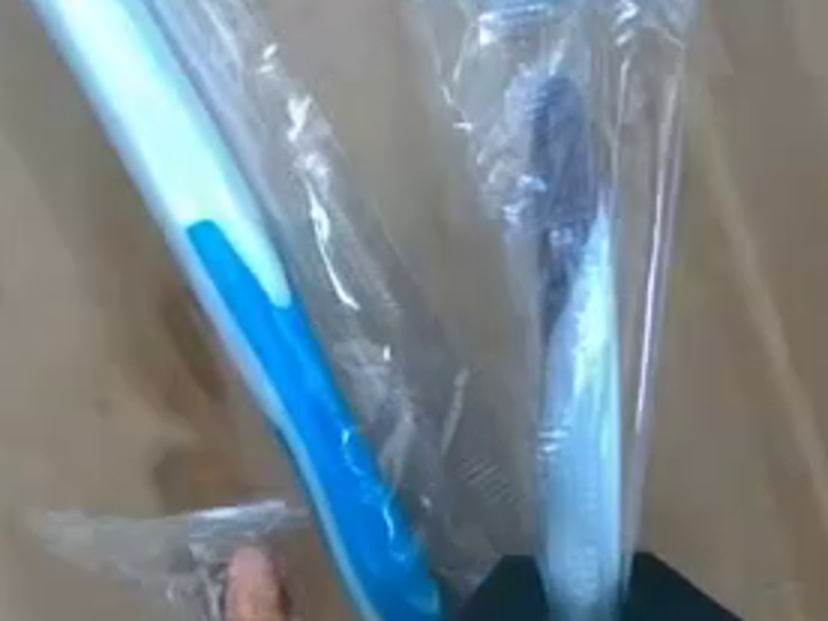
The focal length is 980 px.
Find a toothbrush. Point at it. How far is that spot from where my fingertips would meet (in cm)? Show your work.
Where the fingertips would meet: pixel (591, 587), depth: about 10.9 cm
Toothbrush: pixel (106, 28), depth: about 10.6 cm
Forward = object depth - fingertip depth = 10.6 - 10.9 = -0.3 cm
Right of the fingertips: about -5.4 cm
Down from the fingertips: about -6.2 cm
Straight-line distance = sqrt(forward^2 + right^2 + down^2) = sqrt((-0.3)^2 + (-5.4)^2 + (-6.2)^2) = 8.2 cm
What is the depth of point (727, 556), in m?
0.110
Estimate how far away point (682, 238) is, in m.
0.105
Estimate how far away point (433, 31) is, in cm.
10.4
